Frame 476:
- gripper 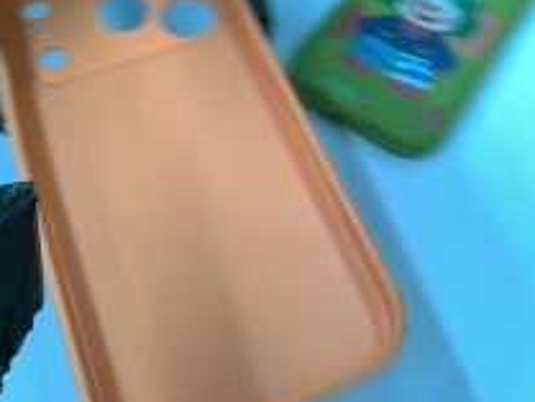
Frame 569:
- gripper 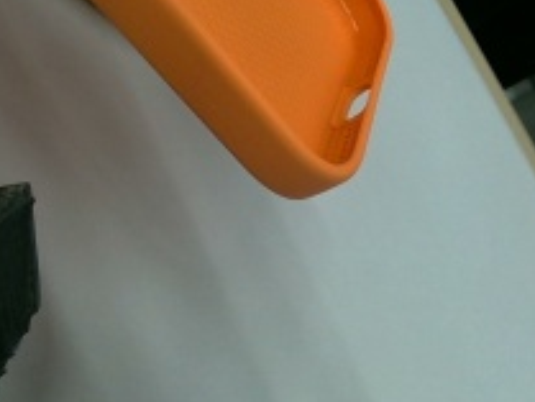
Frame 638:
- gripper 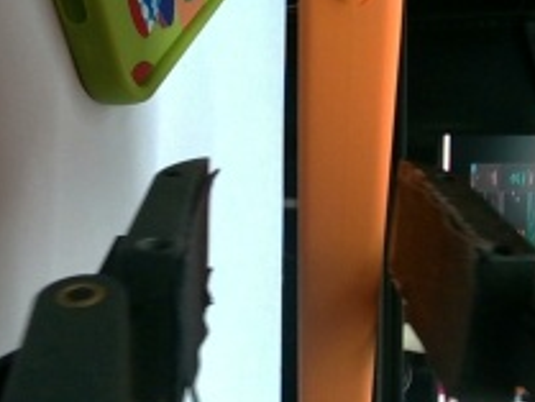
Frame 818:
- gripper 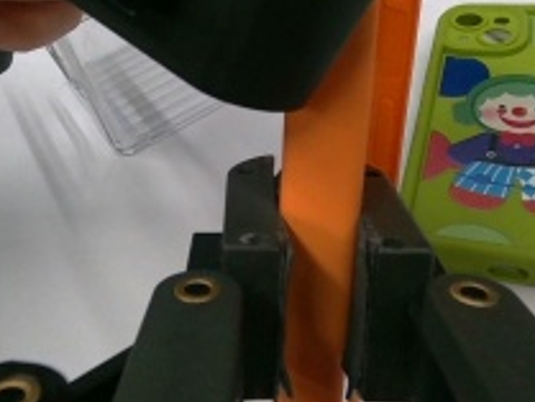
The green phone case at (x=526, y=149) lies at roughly 0.21 m from the camera.
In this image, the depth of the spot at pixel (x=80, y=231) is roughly 0.24 m.
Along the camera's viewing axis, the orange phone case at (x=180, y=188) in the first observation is 0.15 m out.
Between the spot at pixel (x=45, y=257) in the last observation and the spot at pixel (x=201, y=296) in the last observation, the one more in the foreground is the spot at pixel (x=201, y=296) in the last observation.
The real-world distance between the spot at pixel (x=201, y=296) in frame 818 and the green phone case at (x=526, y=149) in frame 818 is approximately 0.17 m.
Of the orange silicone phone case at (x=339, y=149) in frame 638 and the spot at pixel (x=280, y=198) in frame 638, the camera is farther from the spot at pixel (x=280, y=198) in frame 638.
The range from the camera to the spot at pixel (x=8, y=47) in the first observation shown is 0.16 m.
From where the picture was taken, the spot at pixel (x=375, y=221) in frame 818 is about 0.08 m away.
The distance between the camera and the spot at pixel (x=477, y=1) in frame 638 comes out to 1.57 m.
